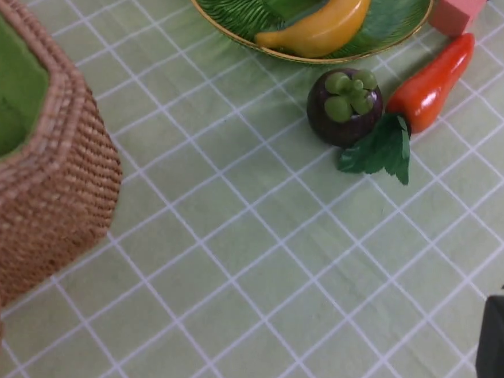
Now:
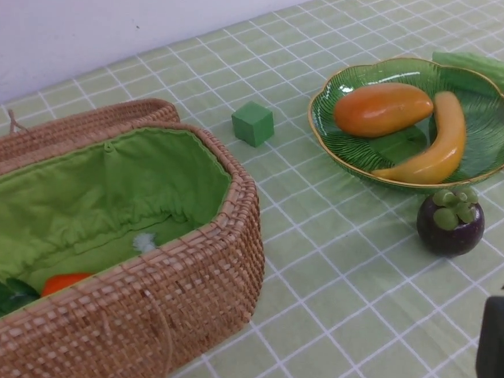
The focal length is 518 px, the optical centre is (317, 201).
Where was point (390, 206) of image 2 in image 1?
[278, 80]
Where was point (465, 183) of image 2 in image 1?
[365, 57]
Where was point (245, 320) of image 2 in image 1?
[99, 235]
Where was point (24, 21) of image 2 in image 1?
out of view
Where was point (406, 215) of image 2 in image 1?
[296, 93]
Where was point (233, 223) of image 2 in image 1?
[55, 145]
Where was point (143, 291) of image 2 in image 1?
out of view
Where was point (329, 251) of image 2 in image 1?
[204, 141]
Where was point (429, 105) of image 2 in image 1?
out of view
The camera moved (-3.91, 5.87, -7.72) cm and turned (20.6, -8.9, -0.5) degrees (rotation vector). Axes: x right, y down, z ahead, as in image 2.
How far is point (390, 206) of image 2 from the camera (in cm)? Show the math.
Same point in image 1: (278, 80)
Lens distortion: small
Corrected for the turn = (278, 80) rotated by (-20.6, 8.9, 0.5) degrees = (360, 269)
Shift in y = 269 − 206 = 63 px
Pixels from centre = 269 − 201 = 68 px
Depth = (focal length × move down − pixels from centre × move ahead) / shift = (518 × 5.87 − 68 × (-7.72)) / 63 = (3040.66 − (-524.96)) / 63 = 3565.62 / 63 = 56.6 cm
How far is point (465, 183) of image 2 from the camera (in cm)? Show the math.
Same point in image 1: (365, 57)
Lens distortion: small
Corrected for the turn = (365, 57) rotated by (-20.6, 8.9, 0.5) degrees = (446, 247)
Shift in y = 247 − 183 = 64 px
Pixels from centre = 247 − 201 = 46 px
Depth = (focal length × move down − pixels from centre × move ahead) / shift = (518 × 5.87 − 46 × (-7.72)) / 64 = (3040.66 − (-355.12)) / 64 = 3395.78 / 64 = 53.1 cm
